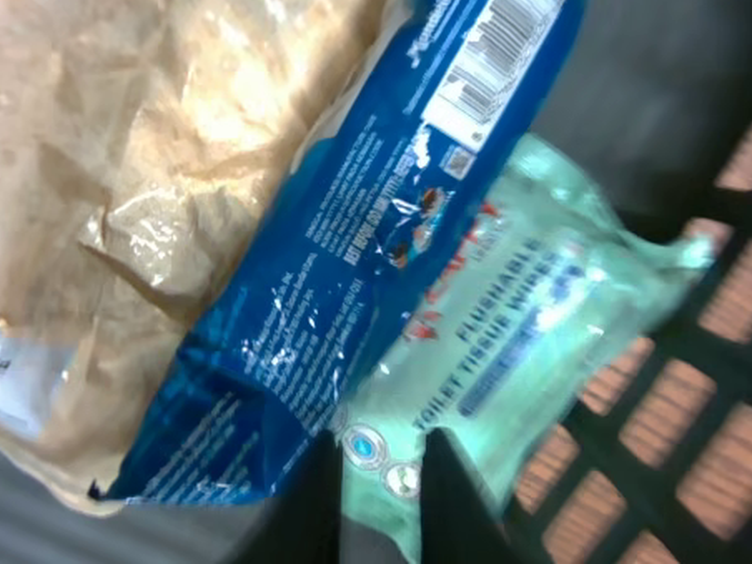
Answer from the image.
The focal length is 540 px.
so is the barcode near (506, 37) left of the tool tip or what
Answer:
no
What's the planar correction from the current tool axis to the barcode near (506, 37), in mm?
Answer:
31 mm right; 65 mm up
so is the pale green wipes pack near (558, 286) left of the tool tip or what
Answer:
no
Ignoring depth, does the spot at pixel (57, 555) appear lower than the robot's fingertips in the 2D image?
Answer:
yes
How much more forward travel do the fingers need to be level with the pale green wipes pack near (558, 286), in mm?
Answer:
56 mm
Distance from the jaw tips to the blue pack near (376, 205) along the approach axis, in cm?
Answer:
5.1 cm
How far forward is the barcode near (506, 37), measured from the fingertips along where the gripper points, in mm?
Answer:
63 mm
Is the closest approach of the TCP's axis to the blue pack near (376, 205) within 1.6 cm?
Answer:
no
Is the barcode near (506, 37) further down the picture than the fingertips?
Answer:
no
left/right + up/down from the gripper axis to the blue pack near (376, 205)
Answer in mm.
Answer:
2 mm right; 28 mm up
